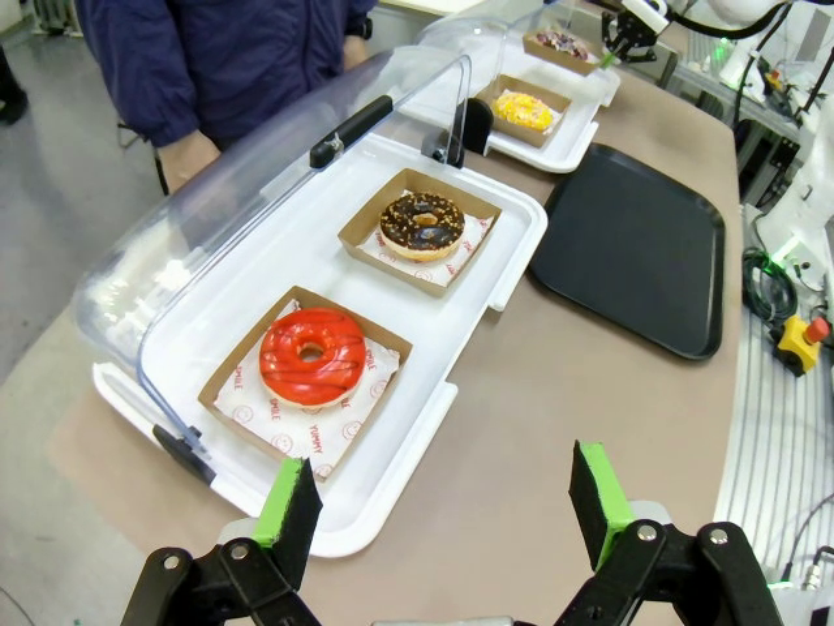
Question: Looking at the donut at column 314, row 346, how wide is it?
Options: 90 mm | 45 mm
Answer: 90 mm

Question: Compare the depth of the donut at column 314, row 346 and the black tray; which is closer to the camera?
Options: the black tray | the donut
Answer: the donut

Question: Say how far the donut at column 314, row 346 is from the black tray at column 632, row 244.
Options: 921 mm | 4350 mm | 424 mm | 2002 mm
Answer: 424 mm

